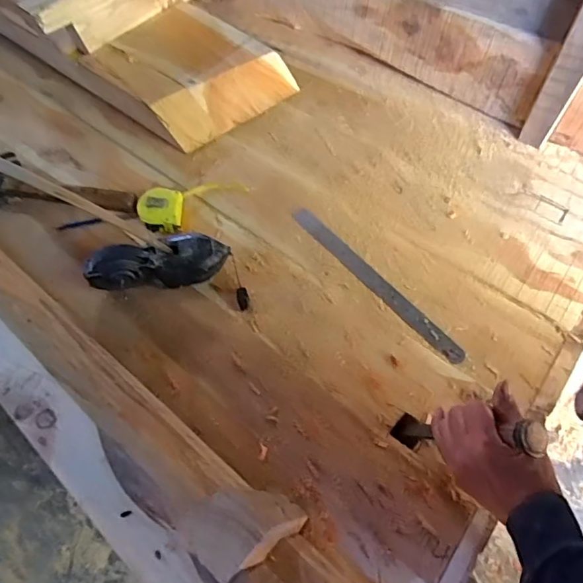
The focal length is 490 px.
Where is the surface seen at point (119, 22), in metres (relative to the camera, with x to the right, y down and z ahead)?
(-0.314, -0.491, 0.900)

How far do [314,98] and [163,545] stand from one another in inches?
31.86

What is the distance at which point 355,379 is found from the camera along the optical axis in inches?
25.78

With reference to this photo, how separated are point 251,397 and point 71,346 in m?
0.228

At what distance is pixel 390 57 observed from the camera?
3.056 feet

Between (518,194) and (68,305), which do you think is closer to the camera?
(68,305)

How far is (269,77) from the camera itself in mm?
911

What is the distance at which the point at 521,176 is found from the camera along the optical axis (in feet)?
2.724

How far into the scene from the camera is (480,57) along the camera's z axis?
838mm

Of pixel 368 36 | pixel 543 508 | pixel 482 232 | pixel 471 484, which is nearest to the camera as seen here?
pixel 543 508

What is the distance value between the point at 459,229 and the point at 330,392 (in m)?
0.336

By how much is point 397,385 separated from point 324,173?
38.0cm

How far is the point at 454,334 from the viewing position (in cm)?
69.1

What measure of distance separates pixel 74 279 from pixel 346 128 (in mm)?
530

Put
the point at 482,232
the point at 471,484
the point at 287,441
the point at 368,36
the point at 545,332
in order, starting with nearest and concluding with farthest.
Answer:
the point at 471,484 < the point at 287,441 < the point at 545,332 < the point at 482,232 < the point at 368,36

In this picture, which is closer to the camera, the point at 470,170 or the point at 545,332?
the point at 545,332

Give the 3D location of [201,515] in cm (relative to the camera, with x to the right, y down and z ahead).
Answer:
(-7.0, 17.5, 38.5)

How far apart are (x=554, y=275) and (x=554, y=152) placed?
0.250 metres

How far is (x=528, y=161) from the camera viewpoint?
849 mm

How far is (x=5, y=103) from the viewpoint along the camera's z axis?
95.5 cm

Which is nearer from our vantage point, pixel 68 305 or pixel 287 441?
pixel 287 441

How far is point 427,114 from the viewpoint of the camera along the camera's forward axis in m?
0.894

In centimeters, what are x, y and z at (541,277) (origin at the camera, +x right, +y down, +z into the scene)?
(37.3, -2.0, 73.8)
